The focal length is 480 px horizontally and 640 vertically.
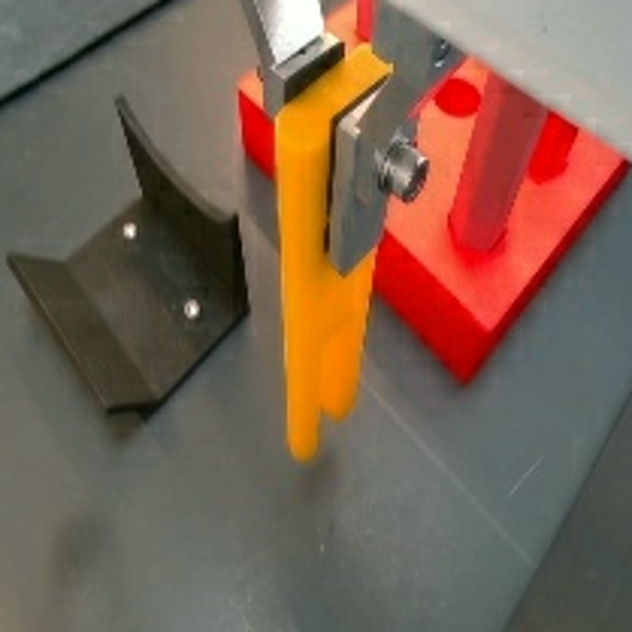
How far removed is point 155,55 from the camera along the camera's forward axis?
0.451 m

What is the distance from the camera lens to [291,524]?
0.879 ft

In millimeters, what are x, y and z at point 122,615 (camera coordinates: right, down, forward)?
(-103, 119, 245)

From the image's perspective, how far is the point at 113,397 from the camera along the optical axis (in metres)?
0.264

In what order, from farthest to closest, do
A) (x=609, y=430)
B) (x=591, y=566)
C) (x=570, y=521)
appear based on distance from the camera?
1. (x=609, y=430)
2. (x=570, y=521)
3. (x=591, y=566)

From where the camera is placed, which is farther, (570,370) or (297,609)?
(570,370)

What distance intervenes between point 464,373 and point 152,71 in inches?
13.74

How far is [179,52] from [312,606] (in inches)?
15.40

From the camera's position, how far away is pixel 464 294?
277mm

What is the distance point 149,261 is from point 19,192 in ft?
0.442

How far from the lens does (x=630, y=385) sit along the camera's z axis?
312mm

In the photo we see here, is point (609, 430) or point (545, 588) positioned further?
point (609, 430)

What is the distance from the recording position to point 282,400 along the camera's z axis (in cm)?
30.0

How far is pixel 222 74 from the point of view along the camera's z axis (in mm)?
441

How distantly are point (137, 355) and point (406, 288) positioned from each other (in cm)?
17.7

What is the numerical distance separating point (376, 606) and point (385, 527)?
3.2 centimetres

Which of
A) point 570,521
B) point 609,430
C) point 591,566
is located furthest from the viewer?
point 609,430

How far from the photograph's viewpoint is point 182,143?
0.399 meters

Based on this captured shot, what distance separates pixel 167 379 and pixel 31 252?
145 millimetres

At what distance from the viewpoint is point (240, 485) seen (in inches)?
10.88

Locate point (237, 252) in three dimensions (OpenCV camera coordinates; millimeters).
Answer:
(-48, -29, 286)

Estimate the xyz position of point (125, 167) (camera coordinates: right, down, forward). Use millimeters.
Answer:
(-158, -92, 385)

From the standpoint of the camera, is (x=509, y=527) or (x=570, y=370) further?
(x=570, y=370)
